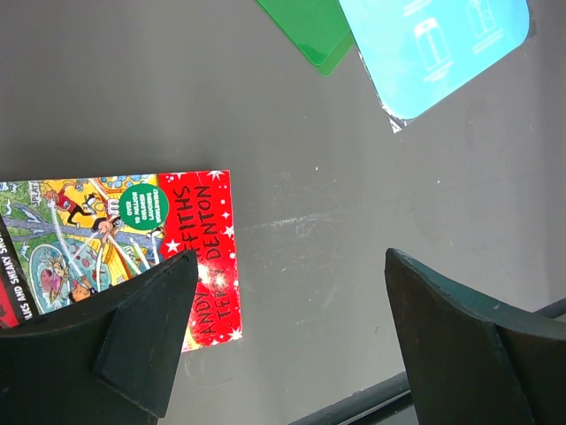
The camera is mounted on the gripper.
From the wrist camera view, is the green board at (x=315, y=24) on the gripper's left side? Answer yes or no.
no
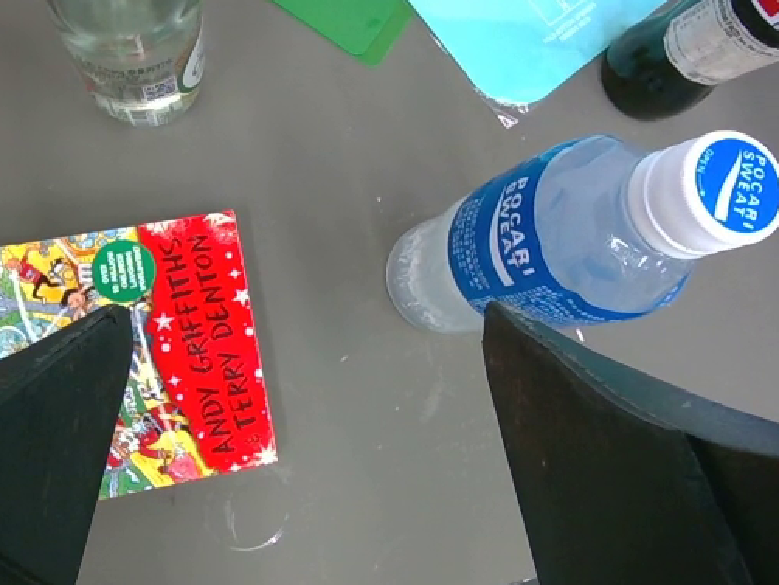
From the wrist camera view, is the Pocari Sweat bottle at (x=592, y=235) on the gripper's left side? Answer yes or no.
no
